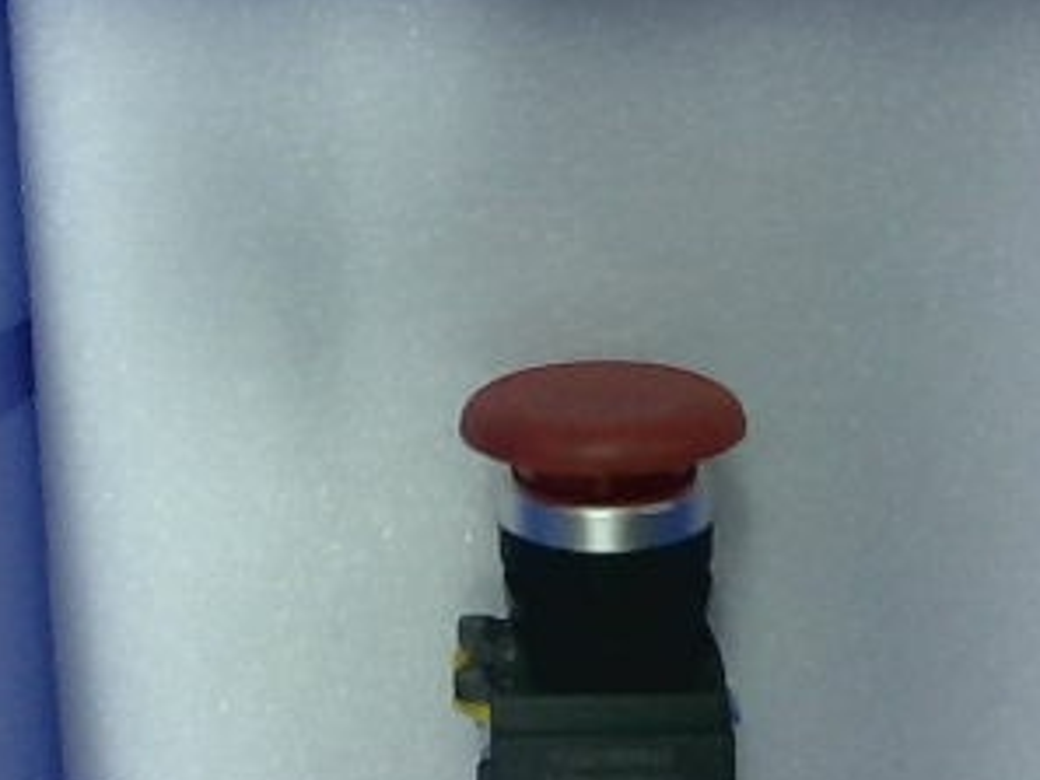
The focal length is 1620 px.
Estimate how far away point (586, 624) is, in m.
0.213
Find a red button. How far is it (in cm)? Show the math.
Pixel: (604, 431)
Edges: (460, 431), (744, 431)
Size in the image = 744 - 460 = 284 px
Real size ≈ 3.7 cm
Depth = focal length · real size / size in the image = 1620 · 3.7 / 284 = 21.1 cm
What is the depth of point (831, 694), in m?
0.245
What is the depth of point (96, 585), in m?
0.244
